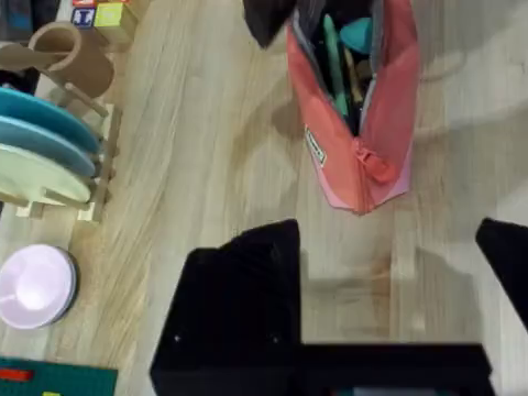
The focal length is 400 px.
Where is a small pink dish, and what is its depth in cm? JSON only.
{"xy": [25, 288], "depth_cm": 38.9}
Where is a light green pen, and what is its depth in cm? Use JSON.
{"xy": [332, 61], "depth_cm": 37.6}
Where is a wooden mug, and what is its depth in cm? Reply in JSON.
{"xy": [66, 55], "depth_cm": 40.6}
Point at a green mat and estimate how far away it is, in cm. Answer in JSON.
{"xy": [70, 380], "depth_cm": 36.8}
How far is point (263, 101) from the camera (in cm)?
42.0
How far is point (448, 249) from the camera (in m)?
0.359
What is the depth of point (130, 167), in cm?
42.0
